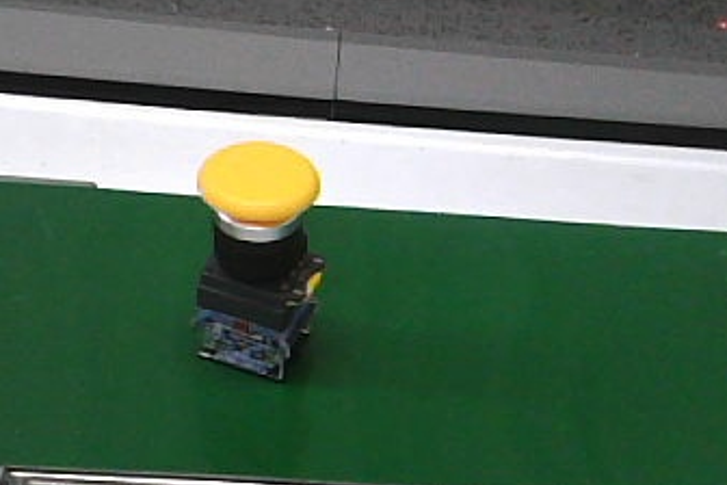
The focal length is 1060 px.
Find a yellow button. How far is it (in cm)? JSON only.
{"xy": [260, 180], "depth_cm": 33.1}
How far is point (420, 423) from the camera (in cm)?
36.1
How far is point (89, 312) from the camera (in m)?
0.387
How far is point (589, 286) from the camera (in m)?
0.420
